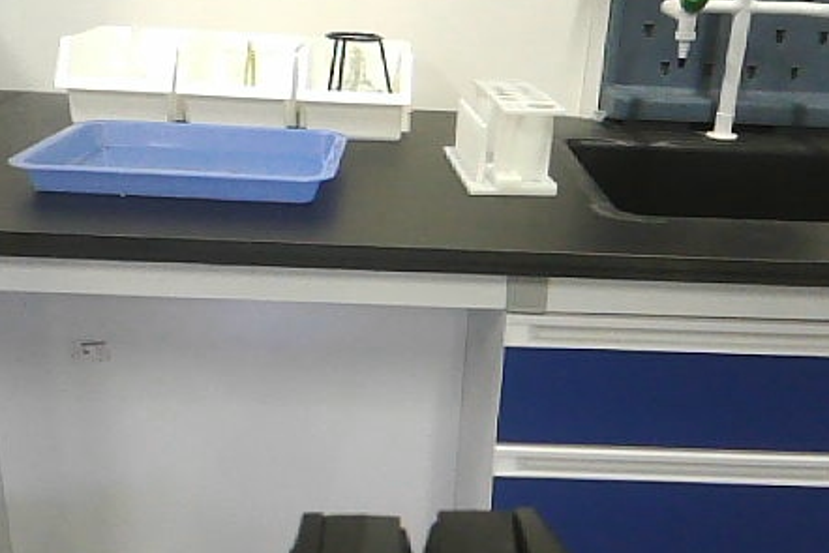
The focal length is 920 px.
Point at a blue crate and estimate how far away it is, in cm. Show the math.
Position in the image: (122, 173)
Edges: (21, 152), (336, 168)
Apparent span = sqrt((336 - 21)^2 + (168 - 152)^2) = 315 px
Actual span: about 33.1 cm
Depth = focal length * actual span / apparent span = 920 * 33.1 / 315 = 96.7 cm
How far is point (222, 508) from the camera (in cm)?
138.3
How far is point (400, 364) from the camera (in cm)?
130.2
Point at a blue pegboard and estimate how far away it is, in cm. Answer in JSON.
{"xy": [801, 60], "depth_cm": 147.7}
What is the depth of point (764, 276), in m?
0.855
